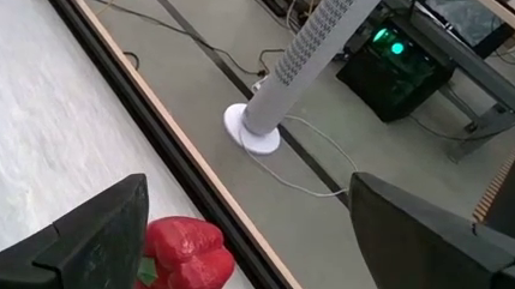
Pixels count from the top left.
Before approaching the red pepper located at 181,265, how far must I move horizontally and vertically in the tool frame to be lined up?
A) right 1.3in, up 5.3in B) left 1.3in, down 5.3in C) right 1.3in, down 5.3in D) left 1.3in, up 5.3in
B)
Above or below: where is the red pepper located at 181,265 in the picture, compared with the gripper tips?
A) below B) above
A)
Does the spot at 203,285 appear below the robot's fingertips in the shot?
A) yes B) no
A)
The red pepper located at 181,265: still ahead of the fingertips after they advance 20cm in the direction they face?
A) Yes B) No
B)
